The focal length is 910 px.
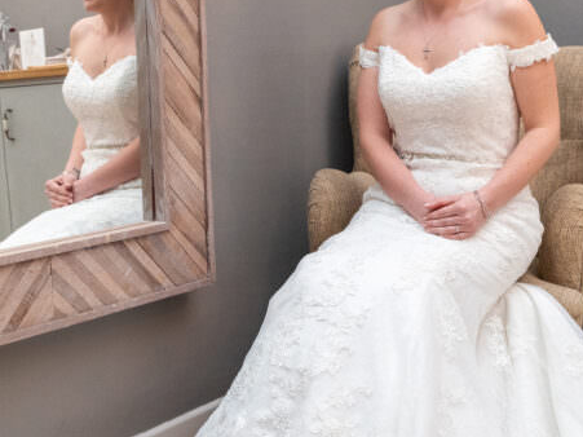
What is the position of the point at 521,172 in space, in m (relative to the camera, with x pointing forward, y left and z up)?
(1.94, -0.50, 0.10)

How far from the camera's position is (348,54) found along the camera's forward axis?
2.59 m

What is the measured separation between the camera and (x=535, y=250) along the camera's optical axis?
2.00m

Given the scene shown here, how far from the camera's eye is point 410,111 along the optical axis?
202 cm

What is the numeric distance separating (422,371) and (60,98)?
87cm

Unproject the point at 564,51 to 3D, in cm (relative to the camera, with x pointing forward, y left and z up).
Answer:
(234, -72, 44)

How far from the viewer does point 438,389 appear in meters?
1.63

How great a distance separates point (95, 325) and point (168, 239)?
9.2 inches

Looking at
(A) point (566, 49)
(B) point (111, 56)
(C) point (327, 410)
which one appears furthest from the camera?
(A) point (566, 49)

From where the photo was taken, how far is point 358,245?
1.87 m

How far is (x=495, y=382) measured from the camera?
178cm

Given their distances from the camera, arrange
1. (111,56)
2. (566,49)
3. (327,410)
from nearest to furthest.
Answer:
(327,410) < (111,56) < (566,49)

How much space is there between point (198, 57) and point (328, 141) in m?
0.59

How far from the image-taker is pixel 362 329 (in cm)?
166

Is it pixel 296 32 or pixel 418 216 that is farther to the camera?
pixel 296 32

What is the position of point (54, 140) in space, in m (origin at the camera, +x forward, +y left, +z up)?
(1.82, 0.44, 0.15)

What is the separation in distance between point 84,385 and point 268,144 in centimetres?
74

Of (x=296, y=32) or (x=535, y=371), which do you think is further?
(x=296, y=32)

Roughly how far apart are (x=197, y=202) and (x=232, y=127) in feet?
0.79

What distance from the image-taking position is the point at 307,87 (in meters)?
2.45

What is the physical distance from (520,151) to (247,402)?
792mm

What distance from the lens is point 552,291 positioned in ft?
6.48
